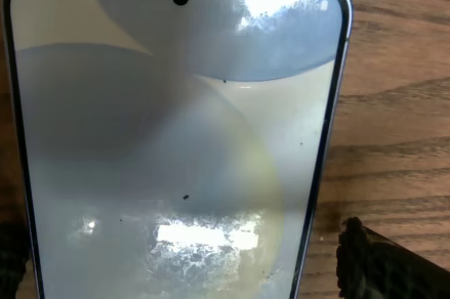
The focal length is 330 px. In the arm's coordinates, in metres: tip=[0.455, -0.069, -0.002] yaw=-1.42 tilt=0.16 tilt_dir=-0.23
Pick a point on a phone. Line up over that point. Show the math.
Phone: pixel (175, 65)
Spot straight below the gripper: (183, 239)
Offset right in the picture ≈ -0.002 m
Offset up in the picture ≈ 0.050 m
Picture right, in the arm's axes = (cos(yaw), sin(yaw)) = (cos(-1.42), sin(-1.42)) = (0.150, -0.989)
Picture up, in the arm's axes = (-sin(yaw), cos(yaw)) = (0.989, 0.150)
Move = offset right × picture right + offset up × picture up = -0.002 × (0.150, -0.989) + 0.050 × (0.989, 0.150) = (0.049, 0.009) m
New position = tip + move = (0.455, -0.069) + (0.049, 0.009) = (0.504, -0.060) m
Length of the move = √(0.049² + 0.009²) = 0.050 m
Lined up before the move (within 0.02 m)? 0.050 ≥ 0.02, so no
